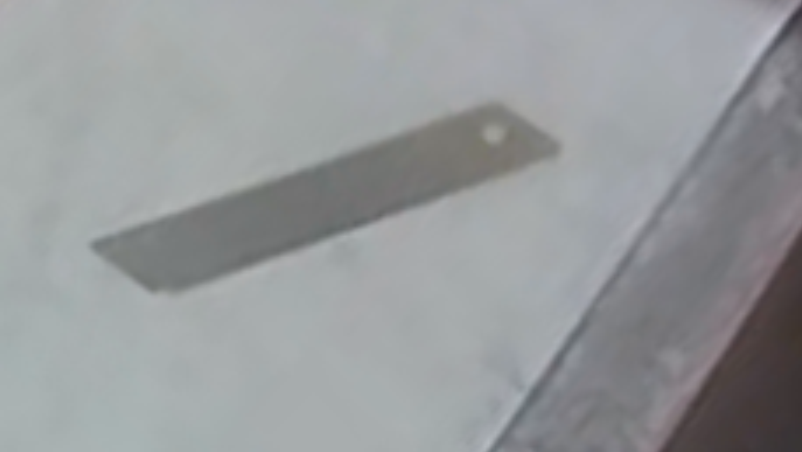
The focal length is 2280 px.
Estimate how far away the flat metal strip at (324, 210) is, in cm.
49.7
